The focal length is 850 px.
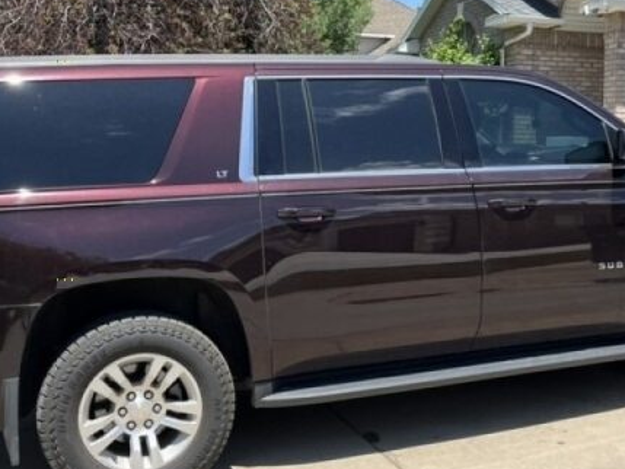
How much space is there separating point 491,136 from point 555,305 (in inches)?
36.4

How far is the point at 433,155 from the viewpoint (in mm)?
4186

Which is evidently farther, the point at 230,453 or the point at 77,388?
the point at 230,453

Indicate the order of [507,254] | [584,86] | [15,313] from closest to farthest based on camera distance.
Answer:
[15,313] → [507,254] → [584,86]

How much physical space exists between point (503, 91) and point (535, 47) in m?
12.1

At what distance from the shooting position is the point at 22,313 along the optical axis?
3.50 m

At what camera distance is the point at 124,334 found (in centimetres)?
365

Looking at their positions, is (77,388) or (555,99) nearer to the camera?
(77,388)

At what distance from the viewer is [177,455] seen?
3.77 m

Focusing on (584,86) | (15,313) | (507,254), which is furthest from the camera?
(584,86)

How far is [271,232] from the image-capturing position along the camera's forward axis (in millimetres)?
3792

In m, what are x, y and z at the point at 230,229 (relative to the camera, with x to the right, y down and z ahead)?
(-0.35, -0.02, 3.73)

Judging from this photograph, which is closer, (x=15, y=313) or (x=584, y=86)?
(x=15, y=313)

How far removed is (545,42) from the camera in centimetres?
1585

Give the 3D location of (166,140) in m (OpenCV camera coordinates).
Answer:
(-0.64, -0.42, 3.79)

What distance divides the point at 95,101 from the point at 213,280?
93 cm

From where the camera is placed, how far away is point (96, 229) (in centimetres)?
357

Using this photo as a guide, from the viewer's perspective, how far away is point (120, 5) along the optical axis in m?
9.22

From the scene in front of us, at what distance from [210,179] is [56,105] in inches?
28.5

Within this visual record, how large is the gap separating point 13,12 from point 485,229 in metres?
6.73

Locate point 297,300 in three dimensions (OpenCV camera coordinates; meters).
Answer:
(-0.06, 0.29, 3.84)

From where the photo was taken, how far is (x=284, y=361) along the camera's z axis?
390 centimetres

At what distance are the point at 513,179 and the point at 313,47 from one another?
7837 mm
